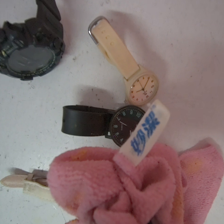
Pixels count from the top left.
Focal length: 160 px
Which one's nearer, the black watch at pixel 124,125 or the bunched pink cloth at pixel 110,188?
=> The bunched pink cloth, I think.
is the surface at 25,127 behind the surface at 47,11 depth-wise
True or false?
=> True.
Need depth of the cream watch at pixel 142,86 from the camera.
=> It's about 13.6cm away.
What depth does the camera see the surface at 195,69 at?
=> It's 14.8cm away.
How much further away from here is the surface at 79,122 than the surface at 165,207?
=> My estimate is 6.2cm.
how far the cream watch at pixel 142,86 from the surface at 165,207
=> About 9.0cm apart.
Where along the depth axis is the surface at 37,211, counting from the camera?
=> Approximately 17.9cm.
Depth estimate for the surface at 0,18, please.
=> The surface at 0,18 sits about 17.0cm away.
